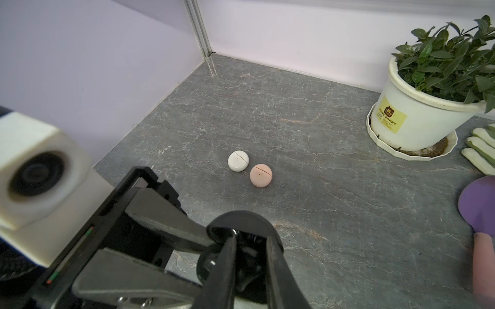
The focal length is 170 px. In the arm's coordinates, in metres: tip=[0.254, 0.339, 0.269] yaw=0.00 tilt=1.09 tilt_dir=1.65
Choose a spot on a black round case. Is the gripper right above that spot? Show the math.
Black round case: pixel (241, 220)
Spot straight below the gripper: (248, 247)
Offset right in the picture ≈ -0.004 m
Offset up in the picture ≈ 0.014 m
Picture right, in the arm's axes = (cos(yaw), sin(yaw)) = (cos(0.00), sin(0.00)) = (1.000, 0.000)
Picture up, in the arm's axes = (-sin(yaw), cos(yaw)) = (0.000, 1.000)
Move = offset right × picture right + offset up × picture up = -0.004 × (1.000, 0.000) + 0.014 × (0.000, 1.000) = (-0.004, 0.014) m
Goal = tip + move = (0.254, 0.339) + (-0.004, 0.014) = (0.250, 0.353) m
Distance to move = √((-0.004)² + 0.014²) = 0.015 m
Lined up (within 0.02 m)? 0.015 < 0.02, so yes
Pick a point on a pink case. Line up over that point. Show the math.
Pink case: pixel (260, 175)
Spot straight below the gripper: (248, 247)
Offset right in the picture ≈ -0.012 m, after correcting for the viewing angle (in raw pixels, the point is right of the landing spot)
Offset up in the picture ≈ 0.160 m
Picture right, in the arm's axes = (cos(yaw), sin(yaw)) = (cos(0.00), sin(0.00)) = (1.000, 0.000)
Picture up, in the arm's axes = (-sin(yaw), cos(yaw)) = (0.000, 1.000)
Move = offset right × picture right + offset up × picture up = -0.012 × (1.000, 0.000) + 0.160 × (0.000, 1.000) = (-0.012, 0.160) m
Goal = tip + move = (0.254, 0.339) + (-0.012, 0.160) = (0.242, 0.499) m
Distance to move = √((-0.012)² + 0.160²) = 0.160 m
Lined up before the move (within 0.02 m)? 0.160 ≥ 0.02, so no
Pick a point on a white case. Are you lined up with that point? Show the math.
White case: pixel (238, 161)
Spot straight below the gripper: (248, 247)
Offset right in the picture ≈ -0.062 m
Offset up in the picture ≈ 0.199 m
Picture right, in the arm's axes = (cos(yaw), sin(yaw)) = (cos(0.00), sin(0.00)) = (1.000, 0.000)
Picture up, in the arm's axes = (-sin(yaw), cos(yaw)) = (0.000, 1.000)
Move = offset right × picture right + offset up × picture up = -0.062 × (1.000, 0.000) + 0.199 × (0.000, 1.000) = (-0.062, 0.199) m
Goal = tip + move = (0.254, 0.339) + (-0.062, 0.199) = (0.192, 0.538) m
Distance to move = √((-0.062)² + 0.199²) = 0.208 m
Lined up (within 0.02 m)? 0.208 ≥ 0.02, so no
